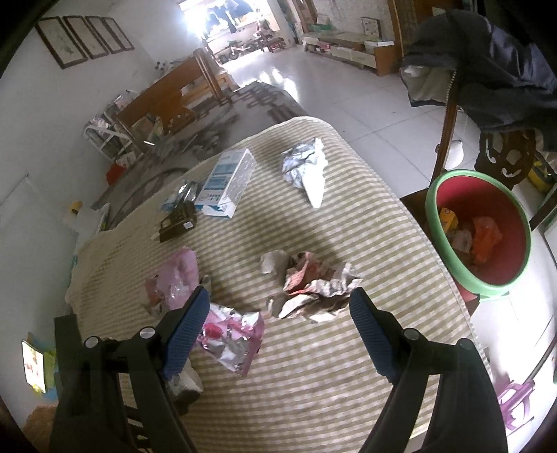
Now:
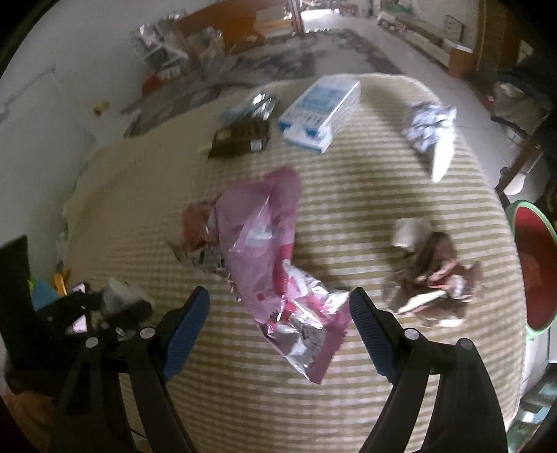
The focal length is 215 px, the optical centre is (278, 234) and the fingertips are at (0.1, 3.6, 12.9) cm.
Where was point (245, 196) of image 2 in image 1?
[168, 267]
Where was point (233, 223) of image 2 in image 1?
[167, 285]
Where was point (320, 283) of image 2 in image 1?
[233, 310]
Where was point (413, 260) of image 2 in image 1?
[279, 279]
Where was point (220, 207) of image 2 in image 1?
[159, 276]
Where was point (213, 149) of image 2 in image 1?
[161, 235]
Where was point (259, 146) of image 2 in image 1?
[190, 225]
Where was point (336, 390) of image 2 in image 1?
[269, 384]
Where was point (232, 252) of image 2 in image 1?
[171, 302]
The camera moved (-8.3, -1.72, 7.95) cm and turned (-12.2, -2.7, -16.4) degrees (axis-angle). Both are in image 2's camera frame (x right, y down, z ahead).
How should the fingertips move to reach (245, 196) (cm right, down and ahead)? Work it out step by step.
Match in image 1: (168, 267)
Lens distortion: too large to triangulate
Depth ~ 12.0 cm
Right of the camera = (x - centre x) * depth / focal length = (245 - 278) * 12.0 / 215 = -1.8 cm
Down from the camera = (y - centre y) * depth / focal length = (196 - 234) * 12.0 / 215 = -2.1 cm
Offset = (right, down, depth) - fingertips = (-1.8, -2.1, 12.0) - (0.1, 3.6, 12.9) = (-1.9, -5.7, -0.9) cm
Would the fingertips close on that exact spot? no
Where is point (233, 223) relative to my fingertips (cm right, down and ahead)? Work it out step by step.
Match in image 1: (167, 285)
Lens distortion: too large to triangulate
Depth ~ 12.3 cm
Right of the camera = (x - centre x) * depth / focal length = (233 - 278) * 12.3 / 215 = -2.6 cm
Down from the camera = (y - centre y) * depth / focal length = (223 - 234) * 12.3 / 215 = -0.6 cm
Offset = (right, down, depth) - fingertips = (-2.6, -0.6, 12.3) - (0.1, 3.6, 12.9) = (-2.7, -4.2, -0.6) cm
Would the fingertips close on that exact spot? no
